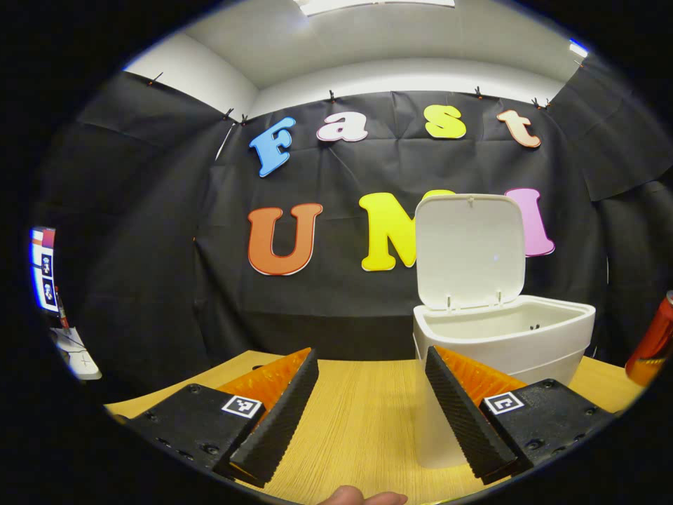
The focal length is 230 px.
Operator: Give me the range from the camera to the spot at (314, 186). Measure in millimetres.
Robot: 833 millimetres
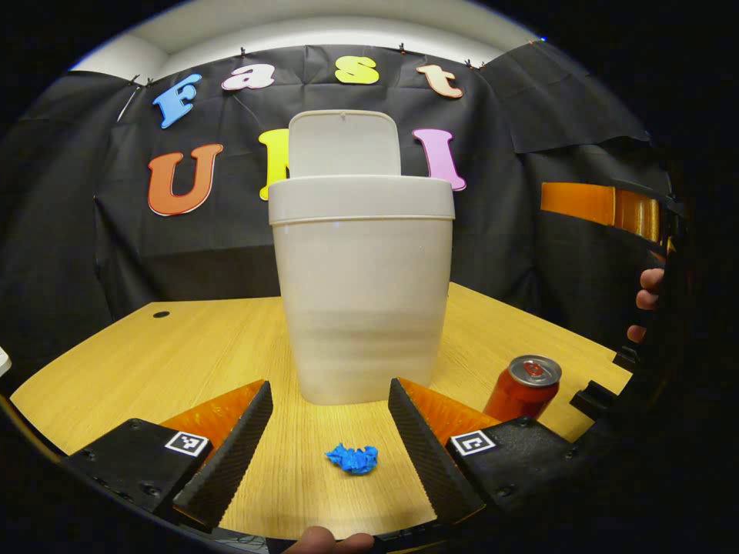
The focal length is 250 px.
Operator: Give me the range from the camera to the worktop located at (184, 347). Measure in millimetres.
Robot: 351 millimetres
